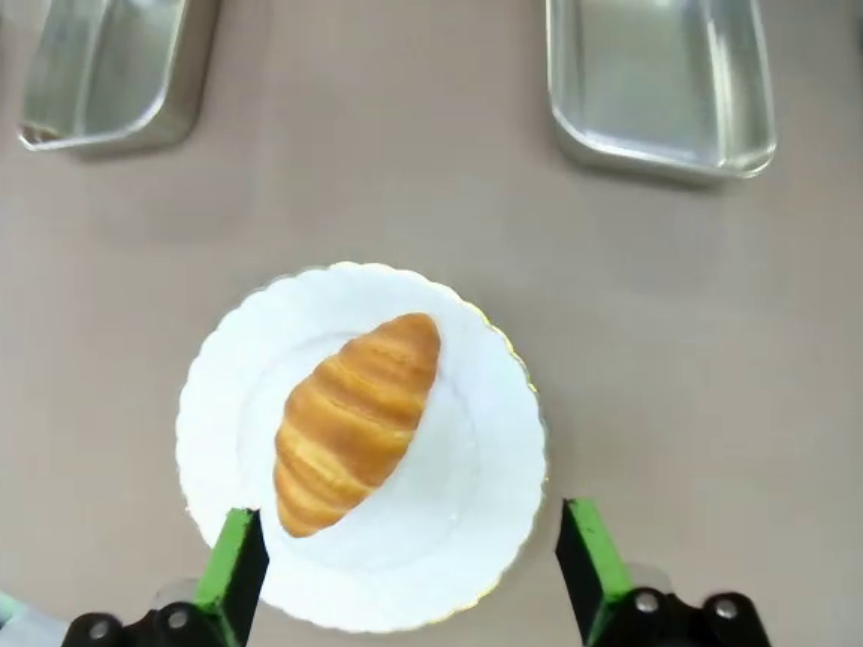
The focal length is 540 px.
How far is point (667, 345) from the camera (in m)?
0.281
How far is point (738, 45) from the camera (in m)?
0.227
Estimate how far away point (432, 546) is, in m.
0.307
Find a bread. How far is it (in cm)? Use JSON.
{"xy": [355, 423], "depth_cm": 26.5}
